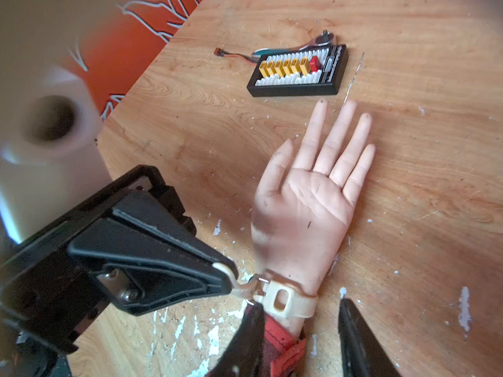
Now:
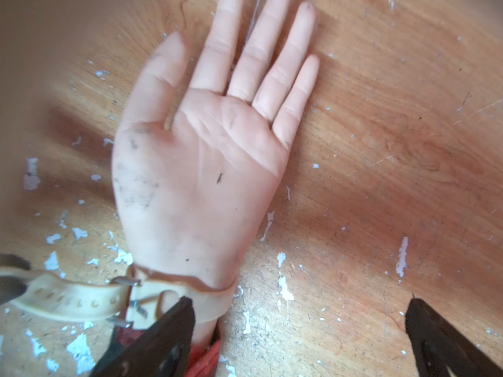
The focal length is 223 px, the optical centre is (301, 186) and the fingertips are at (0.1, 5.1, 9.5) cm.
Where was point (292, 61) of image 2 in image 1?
[356, 149]
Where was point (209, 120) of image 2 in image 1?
[303, 187]
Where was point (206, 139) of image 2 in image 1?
[302, 199]
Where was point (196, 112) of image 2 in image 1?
[296, 183]
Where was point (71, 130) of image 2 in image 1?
[223, 193]
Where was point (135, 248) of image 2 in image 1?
[262, 264]
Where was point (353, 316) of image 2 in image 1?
[413, 366]
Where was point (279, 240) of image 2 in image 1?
[341, 276]
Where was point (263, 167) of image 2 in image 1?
[337, 218]
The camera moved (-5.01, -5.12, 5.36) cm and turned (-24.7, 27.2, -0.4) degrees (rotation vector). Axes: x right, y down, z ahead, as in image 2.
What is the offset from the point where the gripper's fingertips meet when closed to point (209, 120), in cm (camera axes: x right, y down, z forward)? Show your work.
Match in image 1: (303, 187)
Lens distortion: small, but non-square pixels can throw off triangulation
Estimated depth ≈ 12.4 cm
Right of the camera ≈ -5.1 cm
Down from the camera ≈ -3.4 cm
Offset = (right, down, depth) - fingertips = (-5.1, -3.4, 12.4) - (0.1, 5.1, 9.5) = (-5.2, -8.5, 2.9) cm
If I closed now, would that point be between the fingertips? no
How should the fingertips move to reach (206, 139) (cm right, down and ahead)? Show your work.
Match in image 1: (302, 199)
Lens distortion: small, but non-square pixels can throw off triangulation
Estimated depth ≈ 12.2 cm
Right of the camera ≈ -5.2 cm
Down from the camera ≈ -2.4 cm
Offset = (right, down, depth) - fingertips = (-5.2, -2.4, 12.2) - (0.1, 5.1, 9.5) = (-5.3, -7.5, 2.7) cm
If I closed now, would that point be between the fingertips? no
